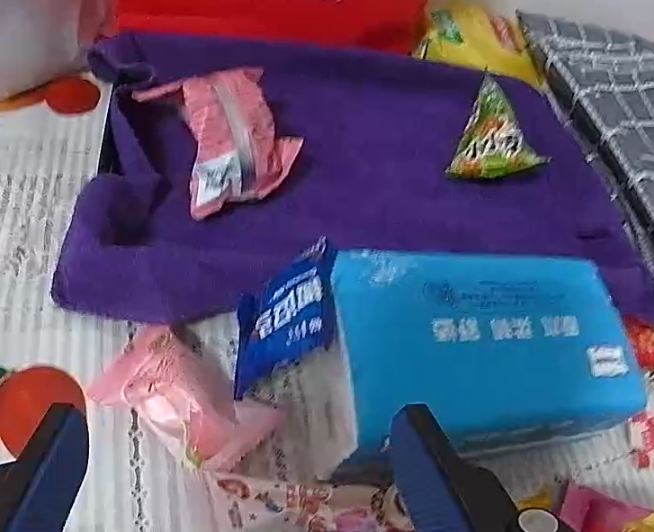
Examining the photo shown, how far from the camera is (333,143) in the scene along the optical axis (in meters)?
0.367

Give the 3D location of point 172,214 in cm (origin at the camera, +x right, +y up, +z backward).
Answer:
(-8.5, 2.8, -29.5)

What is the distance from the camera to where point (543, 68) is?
442mm

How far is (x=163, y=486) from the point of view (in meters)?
0.210

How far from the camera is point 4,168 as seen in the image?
292 mm

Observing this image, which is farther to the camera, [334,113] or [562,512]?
[334,113]

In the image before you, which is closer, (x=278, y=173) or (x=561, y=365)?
(x=561, y=365)

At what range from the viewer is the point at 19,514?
6.9 centimetres

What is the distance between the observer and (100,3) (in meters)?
0.365

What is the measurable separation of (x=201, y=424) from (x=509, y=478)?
154 mm

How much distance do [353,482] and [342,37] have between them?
0.308 metres

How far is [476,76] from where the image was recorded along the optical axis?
423 mm

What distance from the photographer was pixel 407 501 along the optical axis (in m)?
0.102

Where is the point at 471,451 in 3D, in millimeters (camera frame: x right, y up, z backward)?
(65, -80, -227)

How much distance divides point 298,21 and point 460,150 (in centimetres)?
14.7

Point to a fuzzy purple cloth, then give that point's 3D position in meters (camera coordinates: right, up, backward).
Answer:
(339,177), at (0.009, 0.055, -0.347)

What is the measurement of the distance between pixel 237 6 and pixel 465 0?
26.2 centimetres

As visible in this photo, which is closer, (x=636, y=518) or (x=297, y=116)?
(x=636, y=518)
